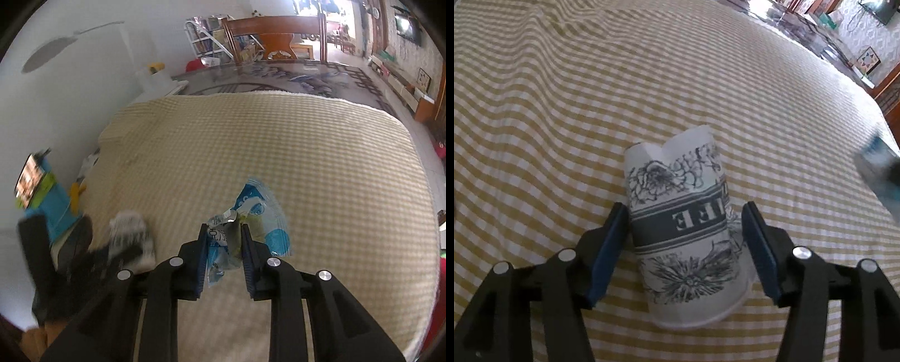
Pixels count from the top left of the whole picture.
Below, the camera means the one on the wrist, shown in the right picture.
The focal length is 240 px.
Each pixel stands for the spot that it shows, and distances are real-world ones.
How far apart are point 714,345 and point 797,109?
0.805ft

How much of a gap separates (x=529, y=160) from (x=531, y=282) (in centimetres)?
6.9

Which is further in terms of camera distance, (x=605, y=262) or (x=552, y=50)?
(x=552, y=50)

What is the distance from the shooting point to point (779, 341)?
4.74 inches

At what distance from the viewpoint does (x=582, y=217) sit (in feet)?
0.403

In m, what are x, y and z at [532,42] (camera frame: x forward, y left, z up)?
(0.142, 0.117, 0.104)

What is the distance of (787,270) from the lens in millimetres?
74

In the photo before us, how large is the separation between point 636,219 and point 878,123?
493 mm

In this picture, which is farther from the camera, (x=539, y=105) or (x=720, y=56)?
(x=720, y=56)

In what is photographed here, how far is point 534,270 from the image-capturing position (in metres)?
0.072

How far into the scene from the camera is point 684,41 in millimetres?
232

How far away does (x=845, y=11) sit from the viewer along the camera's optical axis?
2.291 meters

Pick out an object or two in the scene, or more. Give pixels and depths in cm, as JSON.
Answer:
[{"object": "wrapper", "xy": [880, 175], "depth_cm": 12.6}, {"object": "white paper cup", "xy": [680, 225], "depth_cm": 9.9}, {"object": "yellow checked tablecloth", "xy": [570, 76], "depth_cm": 16.2}]

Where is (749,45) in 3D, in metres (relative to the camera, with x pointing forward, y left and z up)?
(0.285, -0.100, 0.186)

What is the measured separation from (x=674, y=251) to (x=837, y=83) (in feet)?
1.435

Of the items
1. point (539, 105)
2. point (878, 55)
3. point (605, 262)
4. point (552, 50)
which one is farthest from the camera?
point (878, 55)

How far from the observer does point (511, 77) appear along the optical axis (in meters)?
0.132

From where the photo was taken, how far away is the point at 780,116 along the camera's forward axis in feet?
0.732
